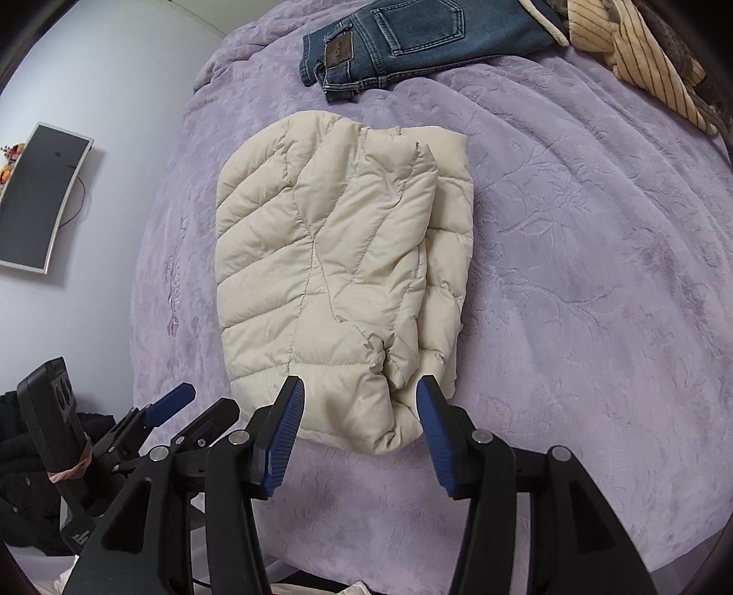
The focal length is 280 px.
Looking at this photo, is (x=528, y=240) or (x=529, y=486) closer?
(x=529, y=486)

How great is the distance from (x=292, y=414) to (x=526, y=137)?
320mm

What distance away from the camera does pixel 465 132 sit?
244mm

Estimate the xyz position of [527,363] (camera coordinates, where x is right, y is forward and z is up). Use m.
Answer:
(0.139, 0.200, -0.042)

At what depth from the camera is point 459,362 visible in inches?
8.91

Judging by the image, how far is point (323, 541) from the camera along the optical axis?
0.24 m

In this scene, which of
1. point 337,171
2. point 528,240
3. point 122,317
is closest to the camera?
point 337,171

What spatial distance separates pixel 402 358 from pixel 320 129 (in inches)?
6.97

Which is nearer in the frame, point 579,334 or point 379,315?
point 379,315

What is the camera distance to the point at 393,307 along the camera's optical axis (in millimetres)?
160

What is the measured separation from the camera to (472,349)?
0.732 feet

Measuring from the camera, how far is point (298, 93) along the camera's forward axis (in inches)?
15.14

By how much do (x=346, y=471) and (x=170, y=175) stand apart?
2.730ft

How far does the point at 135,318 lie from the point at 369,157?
669mm

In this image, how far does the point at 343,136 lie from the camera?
0.18 meters

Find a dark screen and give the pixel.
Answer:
[41, 197]

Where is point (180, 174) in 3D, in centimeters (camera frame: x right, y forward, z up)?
(-46.6, 56.2, 36.0)

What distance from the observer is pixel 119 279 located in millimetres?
778
